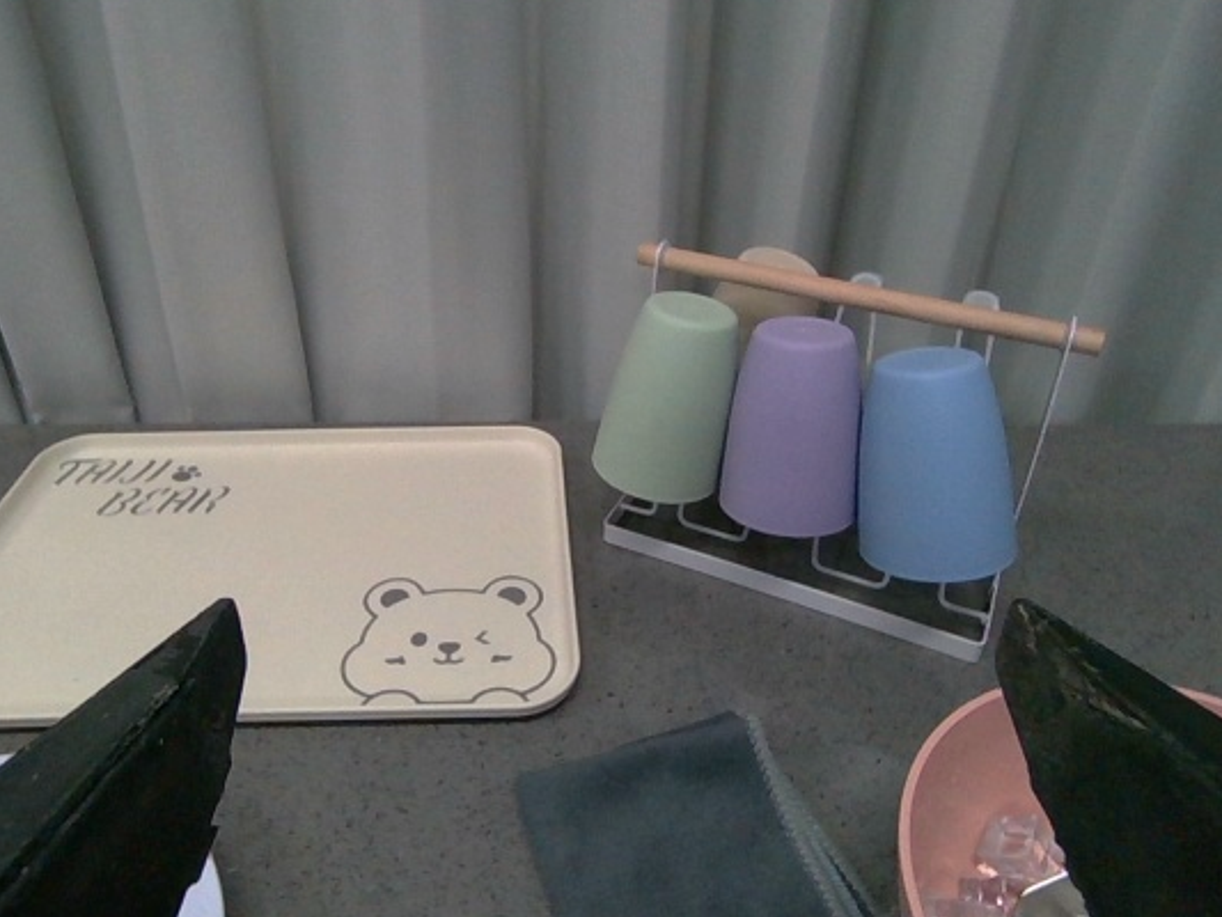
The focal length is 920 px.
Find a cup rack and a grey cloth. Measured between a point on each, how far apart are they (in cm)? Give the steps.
Cup rack: at (819, 576), depth: about 54.0 cm
Grey cloth: at (677, 847), depth: about 39.2 cm
Offset across the image: about 14.1 cm
Depth offset = 54.0 - 39.2 = 14.8 cm
Straight-line distance = sqrt(offset across the image^2 + depth offset^2) = sqrt(14.1^2 + 14.8^2) = 20.4 cm
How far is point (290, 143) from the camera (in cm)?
62.4
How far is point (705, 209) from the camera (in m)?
0.688
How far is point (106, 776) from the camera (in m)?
0.073
